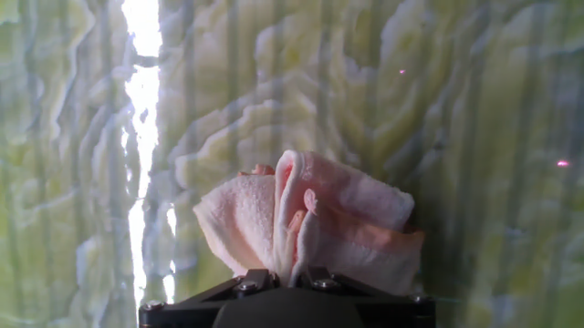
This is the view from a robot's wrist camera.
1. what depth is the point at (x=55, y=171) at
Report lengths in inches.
16 inches.
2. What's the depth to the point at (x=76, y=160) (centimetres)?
40 centimetres.
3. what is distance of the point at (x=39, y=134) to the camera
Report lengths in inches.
16 inches.
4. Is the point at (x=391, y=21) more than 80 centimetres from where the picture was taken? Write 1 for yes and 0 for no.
0
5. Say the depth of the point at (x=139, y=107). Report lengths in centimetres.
38 centimetres.
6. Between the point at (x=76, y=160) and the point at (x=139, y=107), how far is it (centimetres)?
9 centimetres.
